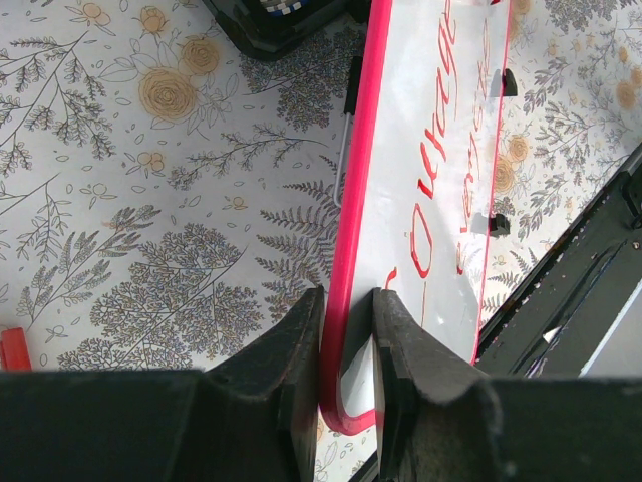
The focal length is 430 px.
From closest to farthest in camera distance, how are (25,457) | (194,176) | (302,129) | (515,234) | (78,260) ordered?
(25,457) → (78,260) → (194,176) → (302,129) → (515,234)

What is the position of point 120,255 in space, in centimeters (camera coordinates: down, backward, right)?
(1.0, -31.3, -13.9)

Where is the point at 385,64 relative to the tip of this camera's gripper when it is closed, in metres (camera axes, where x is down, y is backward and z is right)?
(-0.078, 0.008, 0.010)

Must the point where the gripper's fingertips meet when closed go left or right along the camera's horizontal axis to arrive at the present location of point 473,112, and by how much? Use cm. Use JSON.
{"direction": "right", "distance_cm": 9.1}

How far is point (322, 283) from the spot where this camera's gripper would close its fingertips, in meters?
0.218

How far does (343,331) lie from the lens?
123mm

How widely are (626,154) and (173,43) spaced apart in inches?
21.63

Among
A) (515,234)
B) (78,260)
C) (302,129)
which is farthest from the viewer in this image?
(515,234)

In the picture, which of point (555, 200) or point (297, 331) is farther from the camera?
point (555, 200)

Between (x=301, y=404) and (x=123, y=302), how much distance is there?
258 mm

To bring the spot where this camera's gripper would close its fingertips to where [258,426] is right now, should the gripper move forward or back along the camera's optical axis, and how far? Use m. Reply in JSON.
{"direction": "back", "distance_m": 0.093}

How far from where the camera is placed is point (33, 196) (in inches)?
11.72

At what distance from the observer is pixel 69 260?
0.302m

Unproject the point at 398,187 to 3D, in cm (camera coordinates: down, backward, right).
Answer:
(-2.0, -15.7, 2.9)

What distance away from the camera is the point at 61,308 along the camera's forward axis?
299mm

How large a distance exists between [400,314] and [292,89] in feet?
0.973

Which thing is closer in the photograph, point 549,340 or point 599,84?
point 549,340

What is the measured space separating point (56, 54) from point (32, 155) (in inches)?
2.80

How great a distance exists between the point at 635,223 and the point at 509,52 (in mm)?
278

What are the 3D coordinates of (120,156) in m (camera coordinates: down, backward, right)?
(-0.060, -0.317, -0.141)

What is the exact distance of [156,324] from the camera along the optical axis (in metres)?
0.319

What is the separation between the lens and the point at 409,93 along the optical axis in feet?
0.537

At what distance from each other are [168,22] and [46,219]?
167 mm

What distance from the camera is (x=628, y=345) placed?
50.7 centimetres

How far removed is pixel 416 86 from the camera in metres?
0.170

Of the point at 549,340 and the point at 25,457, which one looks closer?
the point at 25,457

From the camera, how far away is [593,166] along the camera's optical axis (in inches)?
19.86
